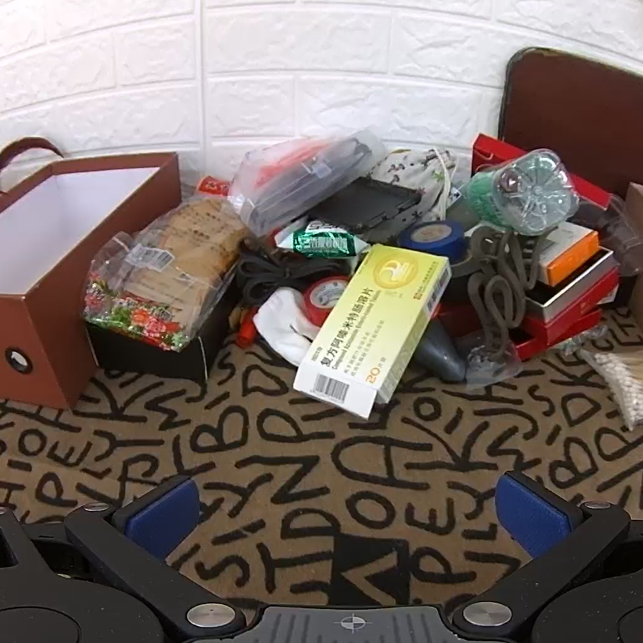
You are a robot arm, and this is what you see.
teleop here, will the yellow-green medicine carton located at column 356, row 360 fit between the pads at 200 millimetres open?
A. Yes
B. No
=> A
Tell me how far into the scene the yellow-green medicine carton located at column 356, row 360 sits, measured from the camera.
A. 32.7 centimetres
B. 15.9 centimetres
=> A
